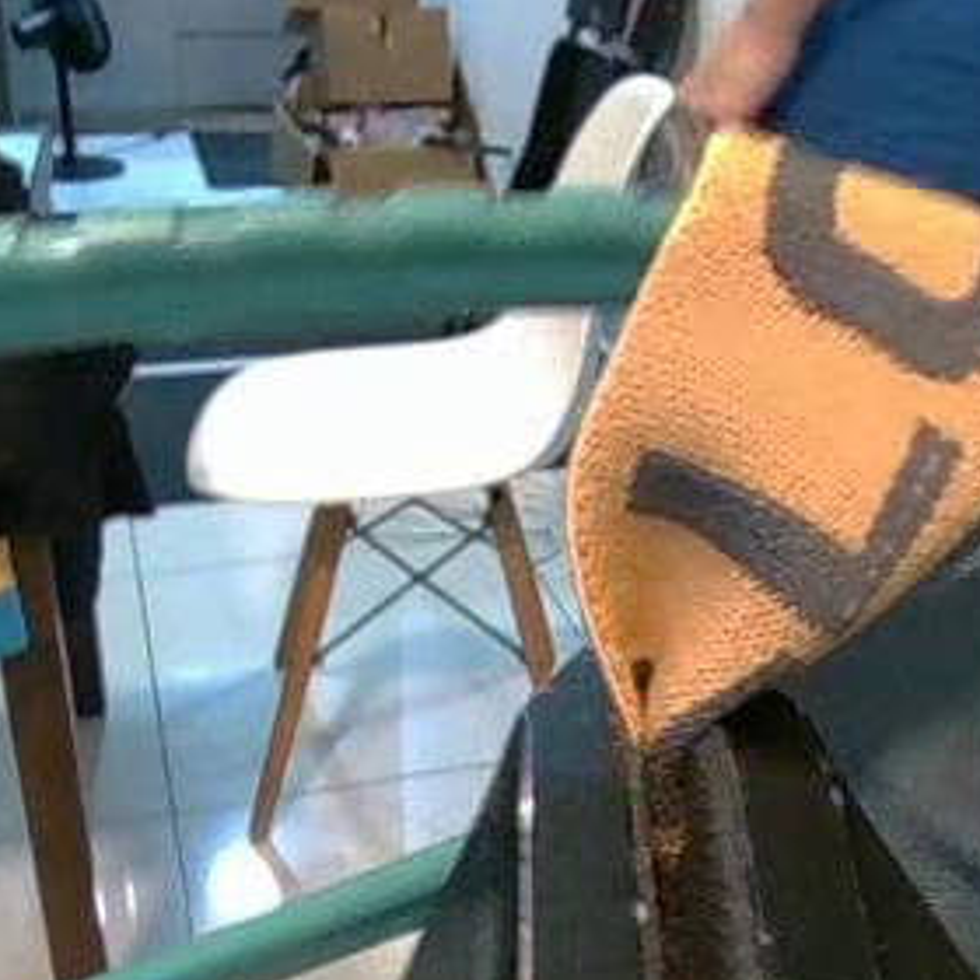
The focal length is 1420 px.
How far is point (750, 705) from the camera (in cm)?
8.3
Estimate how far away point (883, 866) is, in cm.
7.9
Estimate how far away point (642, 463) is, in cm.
8.4
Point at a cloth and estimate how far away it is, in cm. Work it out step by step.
Pixel: (848, 341)
Edge pixels: (649, 741), (923, 193)
Span in pixels = √((923 − 649)² + (741 − 193)²) = 613 px
Real span ≈ 3.6 cm
Distance = focal length × real span ÷ span in pixels = 1420 × 3.6 ÷ 613 = 8.3 cm
